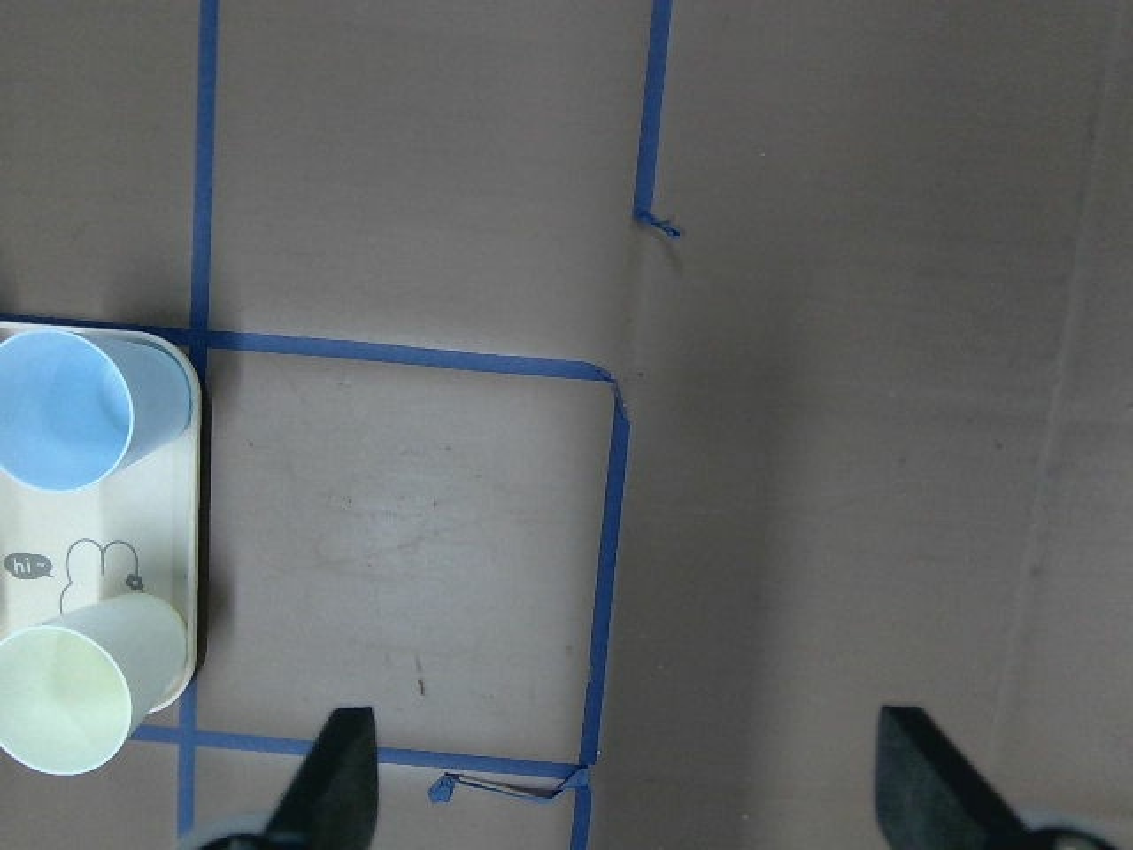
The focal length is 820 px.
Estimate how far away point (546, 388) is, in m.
0.459
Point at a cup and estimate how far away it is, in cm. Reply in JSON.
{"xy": [84, 673], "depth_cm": 46.6}
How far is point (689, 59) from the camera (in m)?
0.434
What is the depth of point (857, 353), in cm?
45.4
